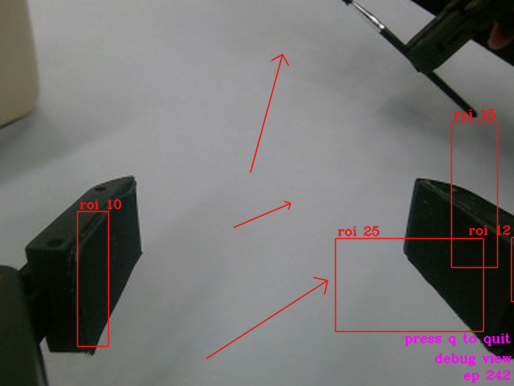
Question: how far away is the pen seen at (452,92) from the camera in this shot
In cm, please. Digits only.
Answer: 29.4

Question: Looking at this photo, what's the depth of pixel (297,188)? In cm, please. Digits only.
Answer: 23.1

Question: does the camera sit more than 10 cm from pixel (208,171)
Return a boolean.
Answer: true

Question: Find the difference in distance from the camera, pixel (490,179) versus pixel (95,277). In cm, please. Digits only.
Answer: 24.6

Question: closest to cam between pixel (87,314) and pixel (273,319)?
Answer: pixel (87,314)

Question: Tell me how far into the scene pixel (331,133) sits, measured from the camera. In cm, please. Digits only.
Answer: 27.6

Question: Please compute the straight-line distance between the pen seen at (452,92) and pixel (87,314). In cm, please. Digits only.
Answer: 31.6

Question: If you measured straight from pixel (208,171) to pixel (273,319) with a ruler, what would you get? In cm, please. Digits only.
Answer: 9.3

